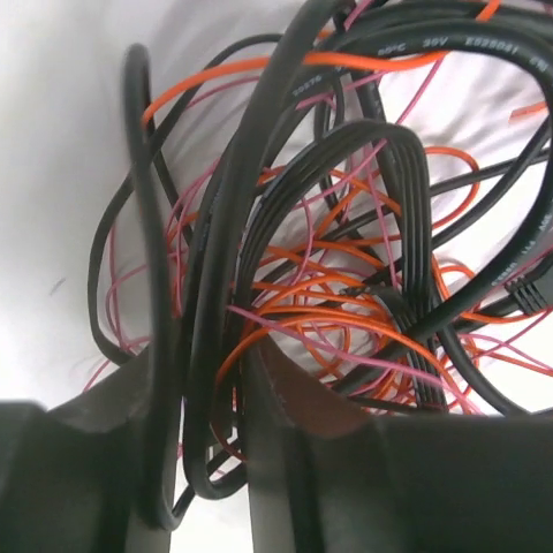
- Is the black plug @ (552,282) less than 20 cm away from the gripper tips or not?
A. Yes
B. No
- A
